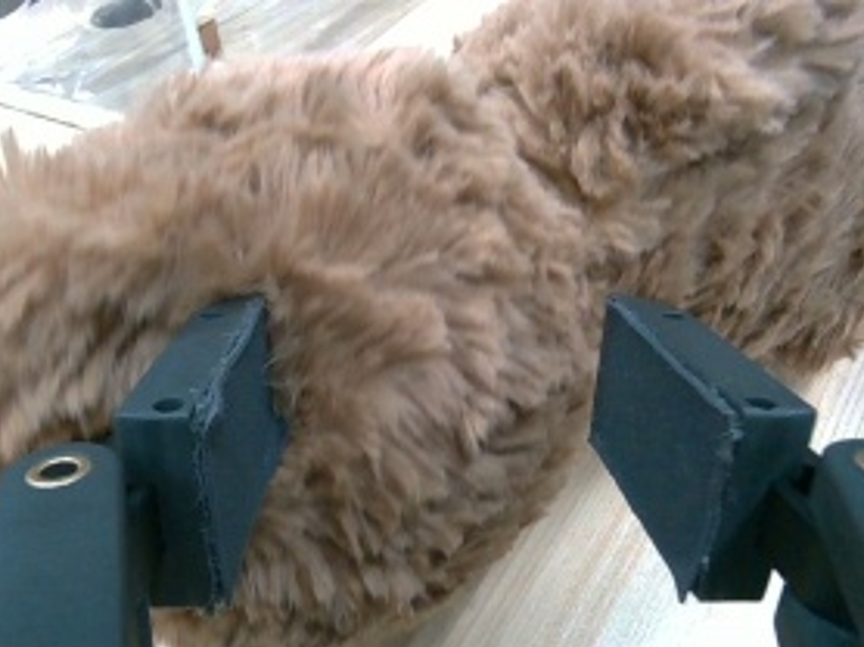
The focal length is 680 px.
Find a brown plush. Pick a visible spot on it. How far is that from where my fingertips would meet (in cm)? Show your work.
Where the fingertips would meet: at (427, 344), depth ~ 10.8 cm
Brown plush: at (669, 150), depth ~ 14.3 cm
Forward = object depth - fingertip depth = 14.3 - 10.8 = 3.5 cm
Right of the fingertips ~ 5.3 cm
Down from the fingertips ~ -4.3 cm
Distance = sqrt(forward**2 + right**2 + down**2) = sqrt(3.5**2 + 5.3**2 + (-4.3)**2) = 7.7 cm
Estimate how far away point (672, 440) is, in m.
0.09
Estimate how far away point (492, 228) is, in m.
0.13
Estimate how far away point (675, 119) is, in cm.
14.0
